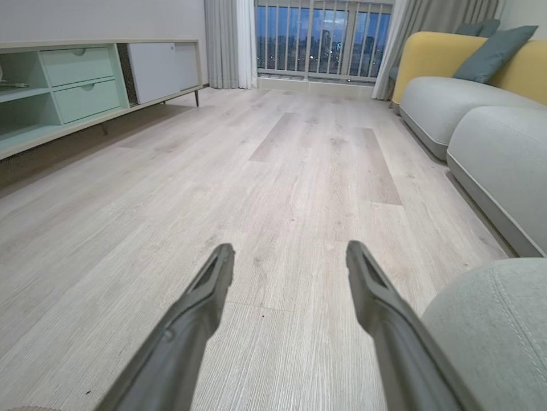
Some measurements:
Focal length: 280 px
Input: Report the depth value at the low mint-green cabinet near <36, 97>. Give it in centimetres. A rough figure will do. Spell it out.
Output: One hundred twenty-five centimetres
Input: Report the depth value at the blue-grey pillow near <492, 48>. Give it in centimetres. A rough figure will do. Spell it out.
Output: Two hundred one centimetres
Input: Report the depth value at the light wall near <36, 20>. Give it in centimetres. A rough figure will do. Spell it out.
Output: One hundred forty-six centimetres
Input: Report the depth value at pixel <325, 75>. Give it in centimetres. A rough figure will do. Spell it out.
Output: Three hundred seventy-eight centimetres
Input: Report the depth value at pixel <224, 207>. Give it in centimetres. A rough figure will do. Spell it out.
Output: One hundred ten centimetres
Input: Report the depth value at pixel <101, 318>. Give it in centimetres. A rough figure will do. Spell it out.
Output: Sixty-six centimetres
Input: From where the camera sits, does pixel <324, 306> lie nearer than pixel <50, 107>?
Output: Yep
